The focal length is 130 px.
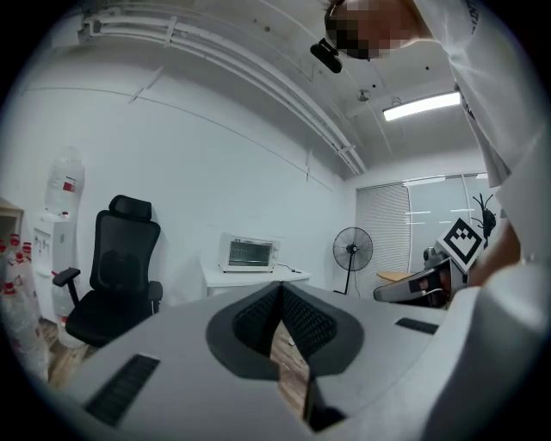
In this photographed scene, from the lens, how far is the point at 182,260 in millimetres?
961

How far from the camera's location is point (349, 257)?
86.09 inches

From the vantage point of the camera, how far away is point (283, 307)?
0.099 meters

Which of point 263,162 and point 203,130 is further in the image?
point 263,162

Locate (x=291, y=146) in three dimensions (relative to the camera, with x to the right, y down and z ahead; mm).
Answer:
(216, -1128, 1868)

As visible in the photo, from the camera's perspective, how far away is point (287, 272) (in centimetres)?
110.0

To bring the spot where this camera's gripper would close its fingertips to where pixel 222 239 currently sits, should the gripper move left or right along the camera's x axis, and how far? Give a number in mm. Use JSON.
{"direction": "left", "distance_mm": 417}

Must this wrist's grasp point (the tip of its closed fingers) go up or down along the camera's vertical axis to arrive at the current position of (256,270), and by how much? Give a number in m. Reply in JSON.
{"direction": "down", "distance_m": 0.317}

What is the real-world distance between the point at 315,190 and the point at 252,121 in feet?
4.727

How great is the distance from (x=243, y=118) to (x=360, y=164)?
235.6cm

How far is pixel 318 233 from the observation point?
7.039ft

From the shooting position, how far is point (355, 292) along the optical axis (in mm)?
2186

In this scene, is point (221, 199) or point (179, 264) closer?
point (179, 264)

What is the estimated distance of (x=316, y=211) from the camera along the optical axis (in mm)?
2143

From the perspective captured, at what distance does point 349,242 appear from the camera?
2.206m

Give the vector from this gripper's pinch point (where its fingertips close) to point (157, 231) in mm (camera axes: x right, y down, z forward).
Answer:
(-935, 41, 679)

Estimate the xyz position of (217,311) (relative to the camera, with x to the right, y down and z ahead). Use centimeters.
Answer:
(-3.4, 5.2, 6.1)

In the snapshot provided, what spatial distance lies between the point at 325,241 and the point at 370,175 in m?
1.830

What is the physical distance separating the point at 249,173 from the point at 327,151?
2088 mm

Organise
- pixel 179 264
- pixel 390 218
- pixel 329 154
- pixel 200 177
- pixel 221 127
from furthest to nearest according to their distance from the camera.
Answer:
pixel 329 154 → pixel 390 218 → pixel 221 127 → pixel 200 177 → pixel 179 264

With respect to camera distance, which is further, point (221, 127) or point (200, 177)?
point (221, 127)

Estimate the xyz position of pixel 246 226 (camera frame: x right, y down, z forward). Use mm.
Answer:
(-329, 75, 1361)

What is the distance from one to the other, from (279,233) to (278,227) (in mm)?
78

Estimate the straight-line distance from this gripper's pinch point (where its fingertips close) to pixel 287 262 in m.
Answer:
1.685

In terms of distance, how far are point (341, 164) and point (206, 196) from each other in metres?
3.116

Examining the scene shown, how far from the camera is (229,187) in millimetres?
1254

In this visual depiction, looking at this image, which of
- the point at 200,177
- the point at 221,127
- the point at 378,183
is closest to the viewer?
the point at 200,177
